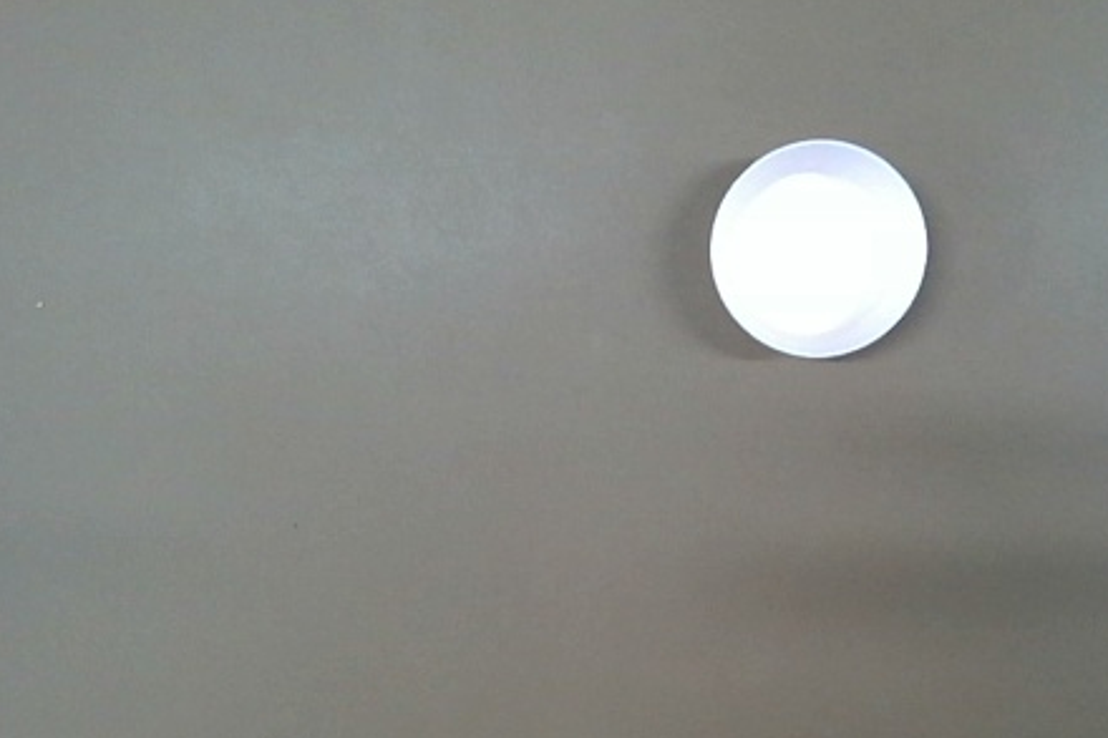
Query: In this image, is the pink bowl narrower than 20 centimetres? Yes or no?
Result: Yes.
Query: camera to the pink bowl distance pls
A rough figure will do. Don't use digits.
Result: Fifty-eight centimetres.
